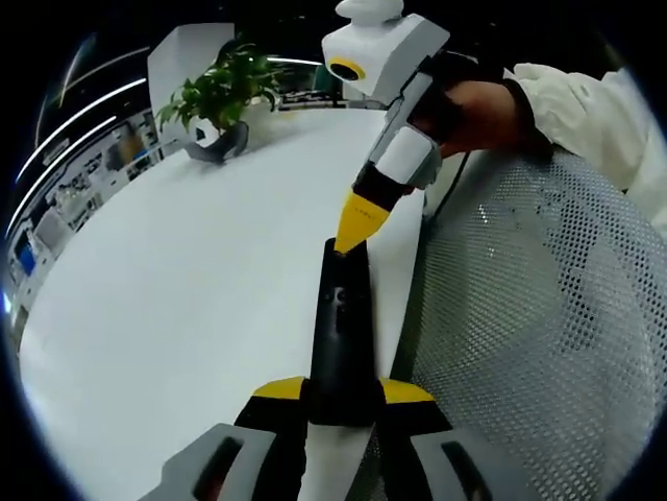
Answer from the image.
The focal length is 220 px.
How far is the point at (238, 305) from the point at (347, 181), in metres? About 0.23 metres
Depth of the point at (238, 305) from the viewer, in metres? About 0.16 metres
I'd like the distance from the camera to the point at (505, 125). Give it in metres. About 0.10 metres
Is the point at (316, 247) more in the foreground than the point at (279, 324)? Nope
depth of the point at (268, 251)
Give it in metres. About 0.21 metres
